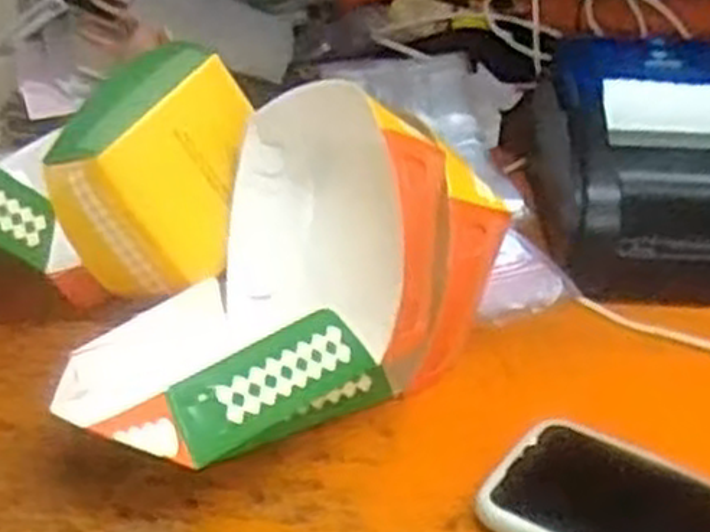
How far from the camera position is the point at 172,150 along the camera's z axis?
1.862 ft

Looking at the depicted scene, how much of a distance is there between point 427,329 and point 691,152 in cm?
25.4

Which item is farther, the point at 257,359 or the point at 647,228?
the point at 647,228

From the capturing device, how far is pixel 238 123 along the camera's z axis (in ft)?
1.91

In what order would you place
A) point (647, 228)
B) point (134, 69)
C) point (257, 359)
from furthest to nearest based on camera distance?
1. point (647, 228)
2. point (134, 69)
3. point (257, 359)

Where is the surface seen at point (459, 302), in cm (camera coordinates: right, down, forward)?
(5.2, 1.9, 54.5)

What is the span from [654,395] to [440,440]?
0.12 meters

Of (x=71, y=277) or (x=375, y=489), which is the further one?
(x=71, y=277)

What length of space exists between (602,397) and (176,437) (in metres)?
0.25

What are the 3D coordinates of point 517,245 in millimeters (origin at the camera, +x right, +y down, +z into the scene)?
(98, -11, 666)

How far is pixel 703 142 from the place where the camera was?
0.68 m

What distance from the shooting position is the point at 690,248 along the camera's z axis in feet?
2.10

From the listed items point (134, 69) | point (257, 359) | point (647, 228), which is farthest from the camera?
point (647, 228)

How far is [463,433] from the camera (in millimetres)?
540

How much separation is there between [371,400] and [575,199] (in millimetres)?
181

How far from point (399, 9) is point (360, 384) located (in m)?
0.56

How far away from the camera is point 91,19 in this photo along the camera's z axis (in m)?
0.85

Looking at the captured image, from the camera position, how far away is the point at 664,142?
68.9 cm

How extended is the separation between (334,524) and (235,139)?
219mm

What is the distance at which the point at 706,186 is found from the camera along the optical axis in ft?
2.12

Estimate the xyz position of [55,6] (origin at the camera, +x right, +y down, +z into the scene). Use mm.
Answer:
(-226, -194, 827)

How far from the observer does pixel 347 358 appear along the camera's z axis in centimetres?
48.7

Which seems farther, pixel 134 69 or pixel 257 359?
pixel 134 69
